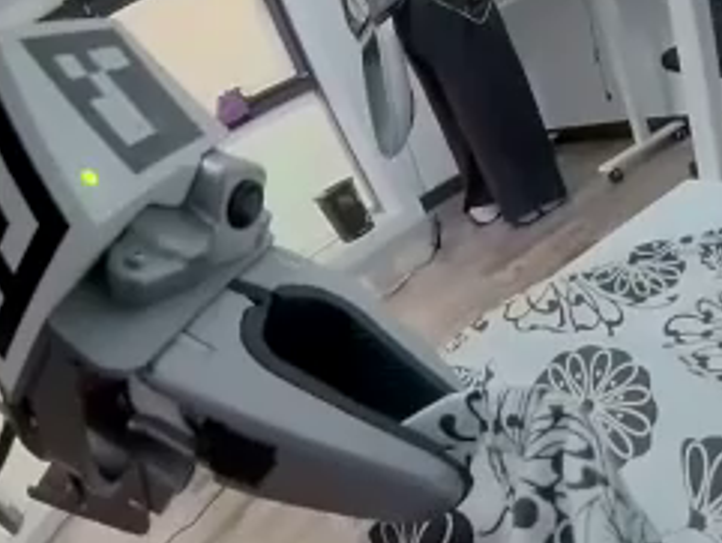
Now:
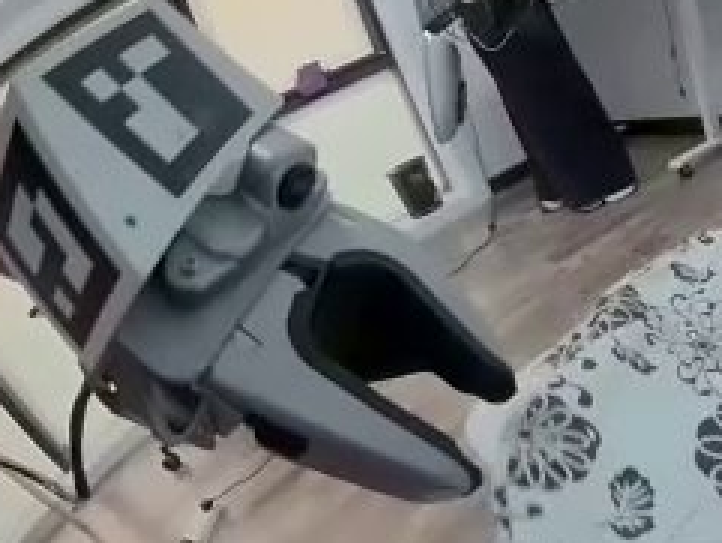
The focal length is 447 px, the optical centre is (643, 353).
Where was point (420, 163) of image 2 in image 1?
[348, 185]
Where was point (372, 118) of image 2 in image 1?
[298, 142]
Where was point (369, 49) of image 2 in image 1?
[291, 72]
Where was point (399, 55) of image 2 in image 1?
[323, 75]
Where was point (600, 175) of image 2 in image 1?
[535, 185]
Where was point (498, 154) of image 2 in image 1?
[429, 169]
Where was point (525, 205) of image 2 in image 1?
[458, 221]
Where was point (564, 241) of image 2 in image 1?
[499, 254]
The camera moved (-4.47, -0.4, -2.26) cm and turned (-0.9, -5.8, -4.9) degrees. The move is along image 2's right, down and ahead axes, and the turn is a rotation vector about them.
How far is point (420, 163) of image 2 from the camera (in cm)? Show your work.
Match in image 1: (348, 185)
Lens distortion: too large to triangulate
Depth: about 209.0 cm
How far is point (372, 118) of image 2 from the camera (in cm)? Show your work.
Match in image 1: (298, 142)
Lens distortion: too large to triangulate
Depth: about 198.1 cm
